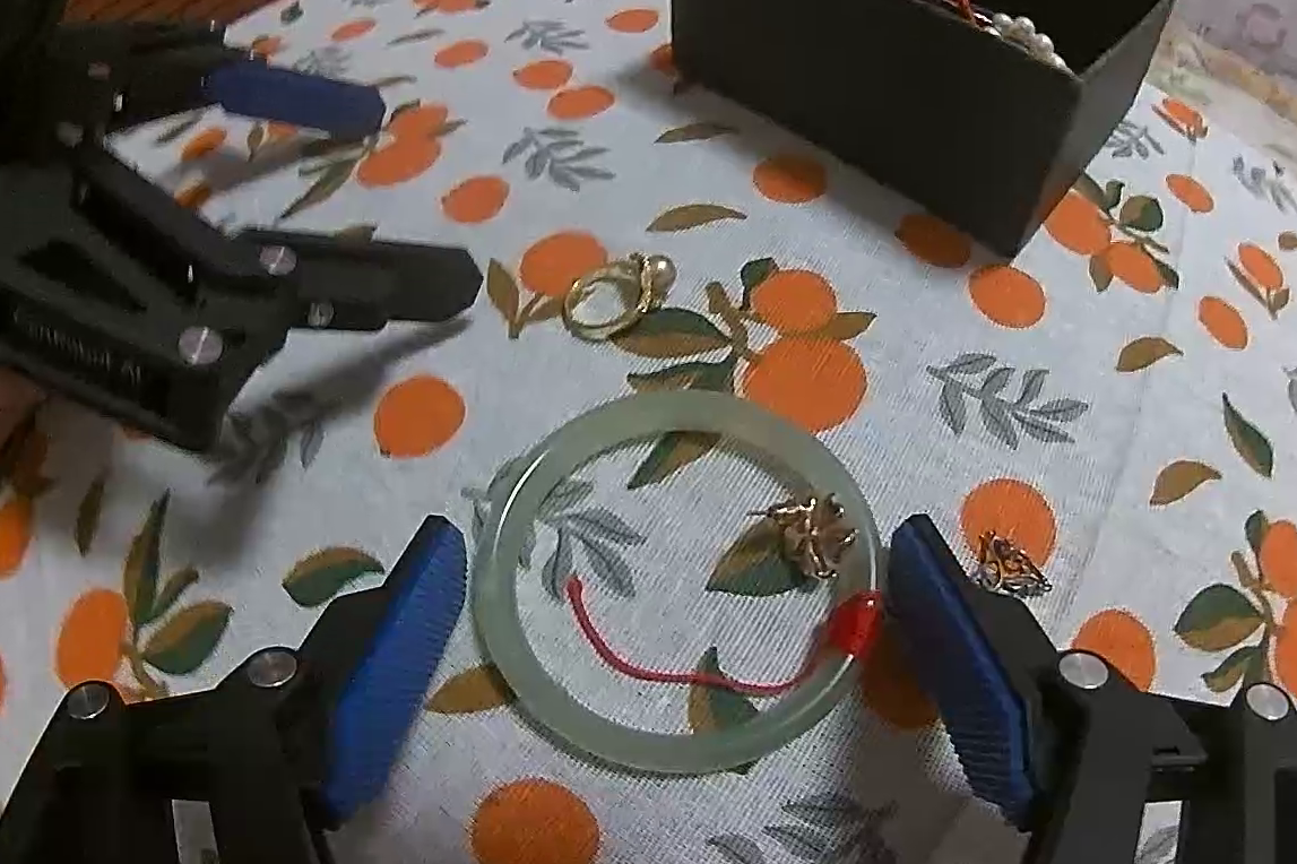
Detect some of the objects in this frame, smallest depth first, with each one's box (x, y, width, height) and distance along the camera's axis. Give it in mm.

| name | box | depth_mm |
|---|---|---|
| gold earring | [752, 494, 104, 86] | 123 |
| gold ring | [562, 252, 114, 90] | 159 |

